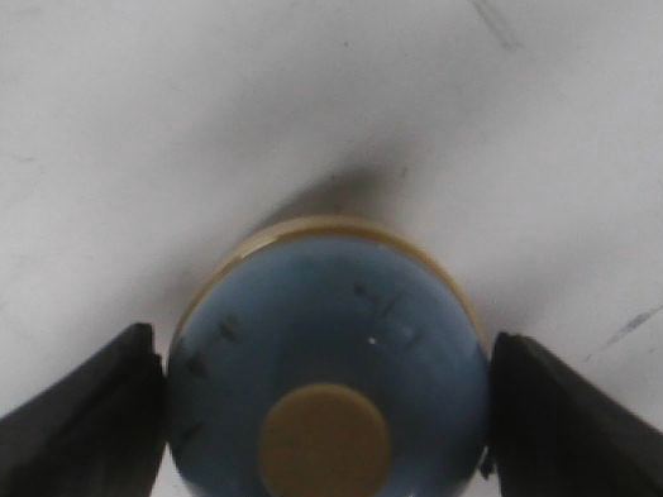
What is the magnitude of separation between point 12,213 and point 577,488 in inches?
5.43

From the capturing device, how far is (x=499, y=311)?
0.162m

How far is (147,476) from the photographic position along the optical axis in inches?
4.26

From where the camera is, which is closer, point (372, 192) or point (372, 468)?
point (372, 468)

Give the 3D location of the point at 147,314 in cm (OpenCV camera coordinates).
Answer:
(-4.6, 1.7, 15.8)

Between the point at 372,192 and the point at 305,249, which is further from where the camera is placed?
the point at 372,192

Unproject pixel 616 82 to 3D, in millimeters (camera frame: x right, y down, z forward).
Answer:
(73, -42, 158)

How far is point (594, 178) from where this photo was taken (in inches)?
6.31

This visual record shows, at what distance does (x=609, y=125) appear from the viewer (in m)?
0.159

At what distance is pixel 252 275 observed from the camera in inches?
4.04

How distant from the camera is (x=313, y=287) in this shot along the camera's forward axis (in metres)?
0.098

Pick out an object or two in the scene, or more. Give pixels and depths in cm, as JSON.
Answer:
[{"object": "bell", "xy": [328, 390], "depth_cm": 9.1}]

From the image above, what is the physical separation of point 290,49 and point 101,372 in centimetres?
9.4

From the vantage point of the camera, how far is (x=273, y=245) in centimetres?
10.8

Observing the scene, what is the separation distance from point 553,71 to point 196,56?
0.295 feet

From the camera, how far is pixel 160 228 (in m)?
0.156

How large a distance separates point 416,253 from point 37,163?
95 millimetres
